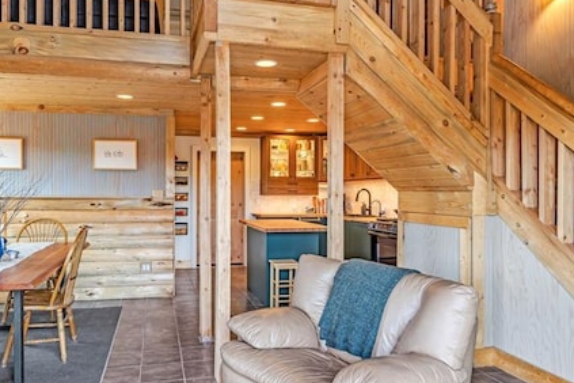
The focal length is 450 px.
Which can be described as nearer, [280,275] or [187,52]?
[187,52]

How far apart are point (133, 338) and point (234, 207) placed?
419 centimetres

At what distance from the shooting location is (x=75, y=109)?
524 centimetres

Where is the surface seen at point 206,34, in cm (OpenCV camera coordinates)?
(-53, -102, 289)

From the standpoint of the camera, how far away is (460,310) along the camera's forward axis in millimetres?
2110

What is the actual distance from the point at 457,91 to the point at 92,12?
10.1ft

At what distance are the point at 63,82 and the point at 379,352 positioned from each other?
357cm

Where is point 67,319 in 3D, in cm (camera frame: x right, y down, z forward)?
(-198, 115, 390)

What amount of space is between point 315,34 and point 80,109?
135 inches

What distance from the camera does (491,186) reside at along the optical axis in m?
3.54

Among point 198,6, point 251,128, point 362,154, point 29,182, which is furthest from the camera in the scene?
point 251,128

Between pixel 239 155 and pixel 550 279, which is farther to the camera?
pixel 239 155

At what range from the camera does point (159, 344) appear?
381 cm

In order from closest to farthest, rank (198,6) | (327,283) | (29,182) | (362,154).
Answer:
(327,283)
(198,6)
(362,154)
(29,182)

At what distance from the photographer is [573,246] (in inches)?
121

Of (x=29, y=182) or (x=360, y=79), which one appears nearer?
(x=360, y=79)

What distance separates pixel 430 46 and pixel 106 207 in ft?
13.2

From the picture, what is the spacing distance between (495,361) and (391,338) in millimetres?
1714

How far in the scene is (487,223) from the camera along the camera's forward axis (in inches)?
140

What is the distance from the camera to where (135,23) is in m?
3.67

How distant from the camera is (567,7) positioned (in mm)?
4144

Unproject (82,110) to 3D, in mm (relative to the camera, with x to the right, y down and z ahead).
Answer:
(-2514, -989, 5292)

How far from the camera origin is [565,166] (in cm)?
308
